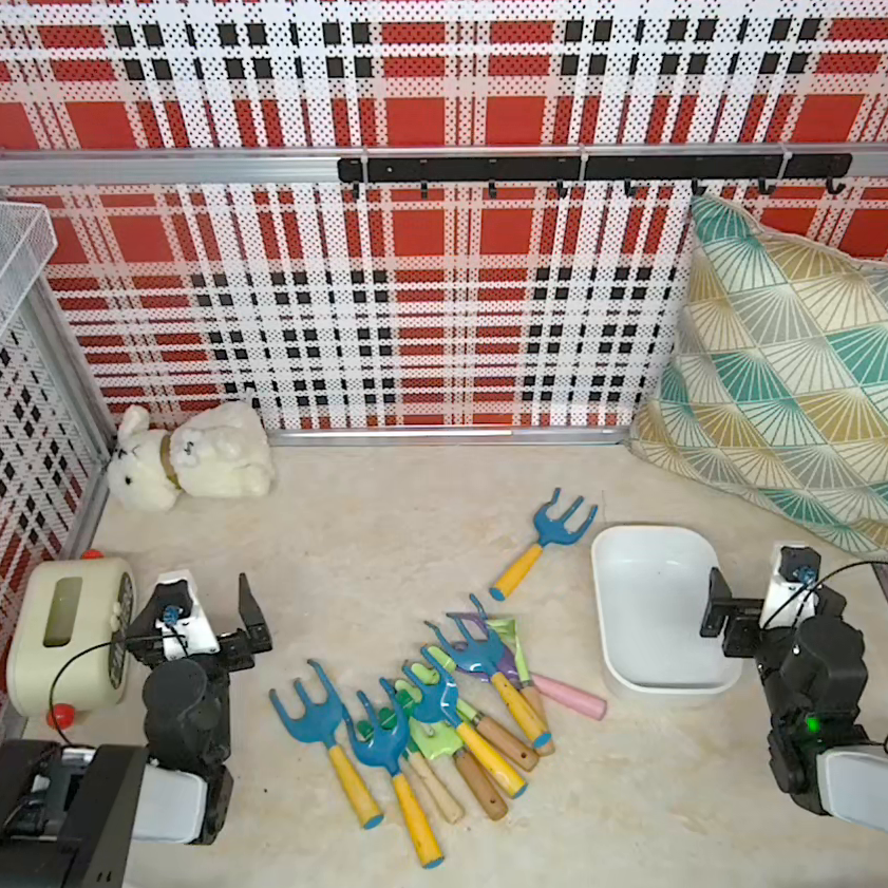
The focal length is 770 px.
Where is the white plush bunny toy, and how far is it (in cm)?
(219, 449), 106.9 cm
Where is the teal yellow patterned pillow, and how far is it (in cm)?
(795, 376), 94.0 cm
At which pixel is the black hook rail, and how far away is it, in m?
(773, 170), 0.911 m
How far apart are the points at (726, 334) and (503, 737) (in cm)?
57.4
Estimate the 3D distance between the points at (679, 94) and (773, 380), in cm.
35.1
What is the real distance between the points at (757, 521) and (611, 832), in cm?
50.6
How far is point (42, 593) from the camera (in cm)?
93.4
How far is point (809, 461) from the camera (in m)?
0.984
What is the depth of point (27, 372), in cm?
108.3
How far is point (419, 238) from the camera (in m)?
1.025
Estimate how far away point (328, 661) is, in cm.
98.2
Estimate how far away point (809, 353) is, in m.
0.922
